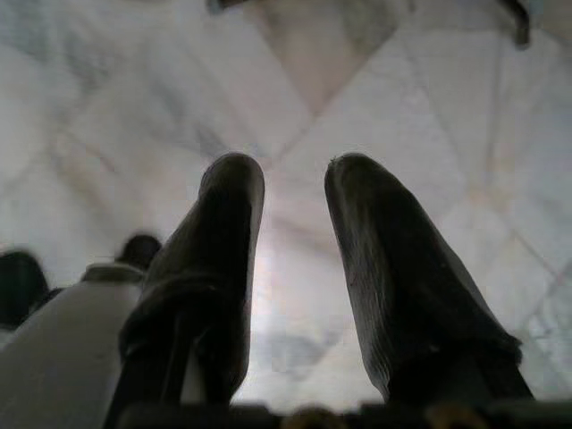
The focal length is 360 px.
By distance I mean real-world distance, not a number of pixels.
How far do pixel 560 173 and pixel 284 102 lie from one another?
0.682m

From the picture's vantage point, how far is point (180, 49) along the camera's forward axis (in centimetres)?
61.8

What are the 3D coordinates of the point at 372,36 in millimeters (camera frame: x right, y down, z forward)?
(175, -344, 709)

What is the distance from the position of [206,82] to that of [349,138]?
10.97 inches

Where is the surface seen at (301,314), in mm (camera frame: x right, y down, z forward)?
(34, 196, 680)

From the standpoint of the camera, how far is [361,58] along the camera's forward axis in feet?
2.278

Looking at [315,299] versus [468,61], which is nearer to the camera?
[315,299]

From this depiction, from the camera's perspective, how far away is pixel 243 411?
56mm

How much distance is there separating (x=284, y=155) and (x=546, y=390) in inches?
31.51

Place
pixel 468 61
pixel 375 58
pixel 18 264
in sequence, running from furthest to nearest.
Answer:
pixel 468 61 > pixel 375 58 > pixel 18 264

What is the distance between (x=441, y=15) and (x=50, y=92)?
0.801 meters

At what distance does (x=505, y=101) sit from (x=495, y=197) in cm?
22.4

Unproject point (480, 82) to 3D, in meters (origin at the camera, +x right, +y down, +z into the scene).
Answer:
(0.448, -0.290, 0.813)

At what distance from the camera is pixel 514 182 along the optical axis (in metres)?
0.818

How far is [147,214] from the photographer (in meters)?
0.617

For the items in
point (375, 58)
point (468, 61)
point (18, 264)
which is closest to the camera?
point (18, 264)

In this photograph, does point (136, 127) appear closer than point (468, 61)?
Yes

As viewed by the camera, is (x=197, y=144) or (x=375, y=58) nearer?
(x=197, y=144)

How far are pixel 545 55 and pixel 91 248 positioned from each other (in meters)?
1.058

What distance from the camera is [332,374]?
2.283 ft

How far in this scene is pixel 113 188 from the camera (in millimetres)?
605

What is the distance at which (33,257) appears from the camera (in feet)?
1.921

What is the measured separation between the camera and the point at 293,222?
2.195 ft
